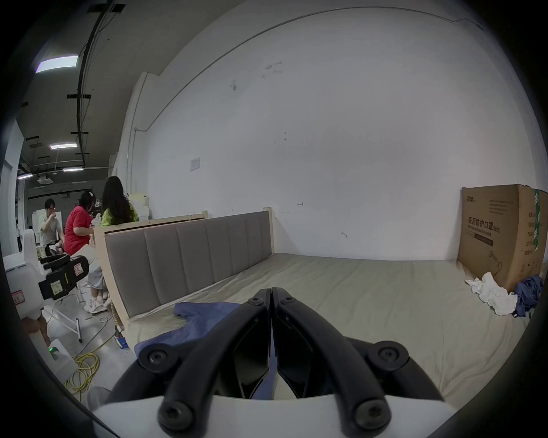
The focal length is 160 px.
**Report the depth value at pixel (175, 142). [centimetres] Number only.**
218.2

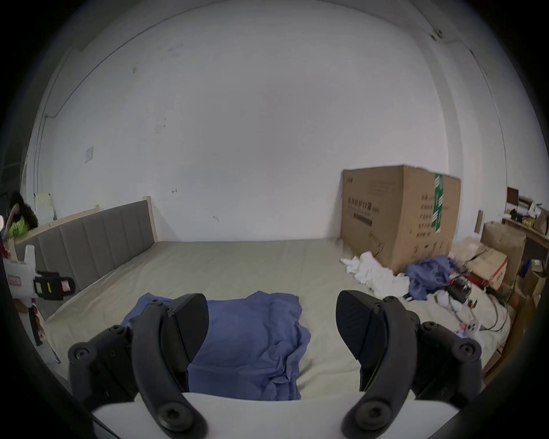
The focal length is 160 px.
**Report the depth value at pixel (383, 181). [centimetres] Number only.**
61.1

